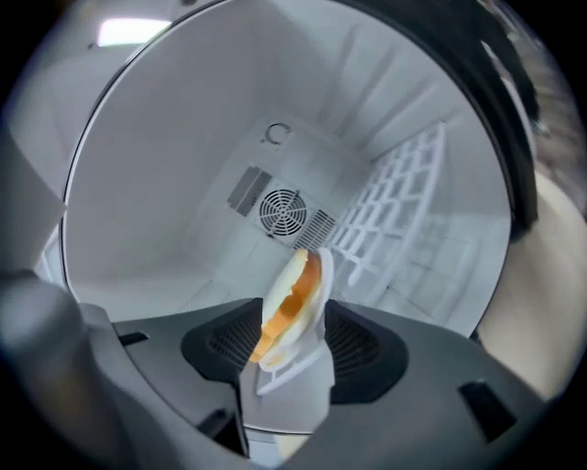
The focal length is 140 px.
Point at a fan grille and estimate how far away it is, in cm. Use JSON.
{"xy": [282, 209], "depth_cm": 23.2}
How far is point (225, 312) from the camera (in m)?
0.07
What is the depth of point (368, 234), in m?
0.14
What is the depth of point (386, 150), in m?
0.18
